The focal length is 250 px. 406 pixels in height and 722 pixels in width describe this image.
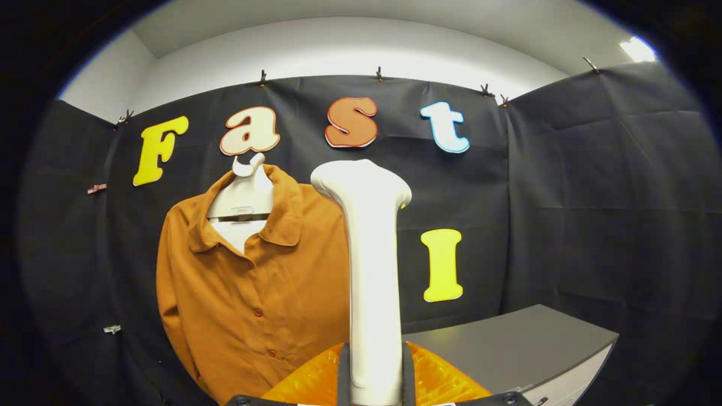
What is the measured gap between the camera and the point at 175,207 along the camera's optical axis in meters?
0.414

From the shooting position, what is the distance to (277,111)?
35.03 inches

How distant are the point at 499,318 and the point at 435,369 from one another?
584 mm

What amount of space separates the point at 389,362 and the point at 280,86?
1125 mm

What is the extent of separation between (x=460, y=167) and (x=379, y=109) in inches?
16.83

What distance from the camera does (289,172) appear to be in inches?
33.43

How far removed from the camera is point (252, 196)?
1.434ft

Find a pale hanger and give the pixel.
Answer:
(241,200)

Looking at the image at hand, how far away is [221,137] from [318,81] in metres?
0.481

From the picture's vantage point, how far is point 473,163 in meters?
0.956

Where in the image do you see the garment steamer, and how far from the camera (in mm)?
(371, 275), 123 mm

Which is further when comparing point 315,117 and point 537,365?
point 315,117

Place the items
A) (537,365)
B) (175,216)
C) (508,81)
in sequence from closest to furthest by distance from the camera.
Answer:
(537,365)
(175,216)
(508,81)

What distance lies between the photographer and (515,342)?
1.194ft

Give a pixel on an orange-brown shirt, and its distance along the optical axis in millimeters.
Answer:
[252,289], 377 millimeters

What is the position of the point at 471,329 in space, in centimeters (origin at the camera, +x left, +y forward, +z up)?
(-26.7, 47.8, -34.3)

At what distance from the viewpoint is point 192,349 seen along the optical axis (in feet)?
1.034

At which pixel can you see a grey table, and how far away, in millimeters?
(517, 346), 349 millimeters

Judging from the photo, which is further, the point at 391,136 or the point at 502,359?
the point at 391,136

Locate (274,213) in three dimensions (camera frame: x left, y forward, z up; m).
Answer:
(0.147, 0.402, -0.017)

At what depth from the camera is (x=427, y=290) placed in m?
0.856
